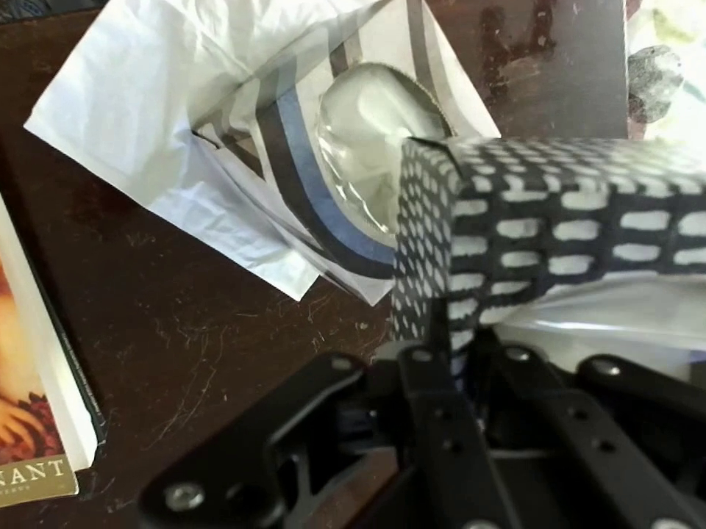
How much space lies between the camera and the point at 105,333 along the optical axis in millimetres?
362

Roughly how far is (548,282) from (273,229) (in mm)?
276

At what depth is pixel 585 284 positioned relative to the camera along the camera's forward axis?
135 millimetres

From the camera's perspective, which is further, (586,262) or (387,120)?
(387,120)

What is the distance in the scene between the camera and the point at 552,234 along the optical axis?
129 mm

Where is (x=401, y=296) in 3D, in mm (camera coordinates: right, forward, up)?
(16, 178, -11)

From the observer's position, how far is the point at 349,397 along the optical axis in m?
0.113

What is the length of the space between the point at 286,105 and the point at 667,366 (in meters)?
0.177

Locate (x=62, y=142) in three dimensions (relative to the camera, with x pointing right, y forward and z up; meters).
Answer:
(-0.172, 0.319, 0.072)

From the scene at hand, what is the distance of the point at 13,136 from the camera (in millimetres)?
313

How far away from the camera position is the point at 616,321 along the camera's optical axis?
0.457 feet

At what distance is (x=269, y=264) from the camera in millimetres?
391

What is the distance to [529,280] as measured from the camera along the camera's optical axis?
0.133 metres

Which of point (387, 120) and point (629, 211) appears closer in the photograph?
point (629, 211)

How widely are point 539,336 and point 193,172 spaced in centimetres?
27.4

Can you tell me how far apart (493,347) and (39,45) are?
12.17 inches

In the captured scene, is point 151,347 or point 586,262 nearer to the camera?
point 586,262

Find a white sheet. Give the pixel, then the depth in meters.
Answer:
(151, 131), 0.337 meters
